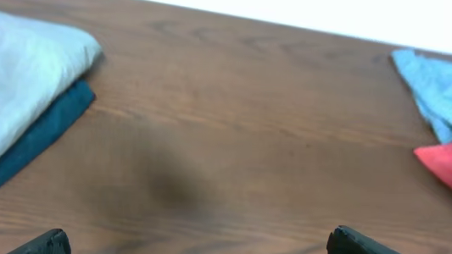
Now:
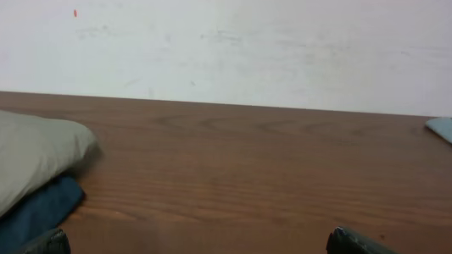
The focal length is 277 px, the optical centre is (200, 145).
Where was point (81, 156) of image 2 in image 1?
[90, 64]
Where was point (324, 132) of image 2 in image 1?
[298, 53]
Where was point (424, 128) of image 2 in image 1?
[387, 58]
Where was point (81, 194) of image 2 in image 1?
[93, 95]
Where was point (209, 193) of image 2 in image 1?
[190, 101]
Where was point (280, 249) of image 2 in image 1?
[234, 147]
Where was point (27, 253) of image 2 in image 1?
on the gripper
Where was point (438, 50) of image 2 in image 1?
out of view
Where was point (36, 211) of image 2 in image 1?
[63, 107]
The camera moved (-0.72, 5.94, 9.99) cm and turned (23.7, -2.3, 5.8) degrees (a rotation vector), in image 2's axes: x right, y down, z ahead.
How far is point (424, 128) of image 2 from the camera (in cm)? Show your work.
In image 1: (387, 58)
Lens distortion: small
Corrected for the turn = (387, 58) rotated by (-23.7, 2.3, -5.8) degrees = (389, 156)
Parallax in x = 389 - 424 = -35 px
Pixels from centre = 389 - 200 = 189 px
Depth = (focal length · move right - pixels from centre · move ahead) / parallax = (277 · (-0.72) - 189 · 9.99) / (-35) = (-199.44 - 1888.11) / (-35) = -2087.55 / (-35) = 59.6 cm
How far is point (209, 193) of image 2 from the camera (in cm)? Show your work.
In image 1: (190, 101)
Lens distortion: small
Corrected for the turn = (190, 101) rotated by (-23.7, 2.3, -5.8) degrees = (203, 218)
Parallax in y = 218 - 193 = 25 px
Pixels from centre = 218 - 145 = 73 px
Depth = (focal length · move down - pixels from centre · move ahead) / parallax = (277 · 5.94 - 73 · 9.99) / 25 = (1645.38 - 729.27) / 25 = 916.11 / 25 = 36.6 cm
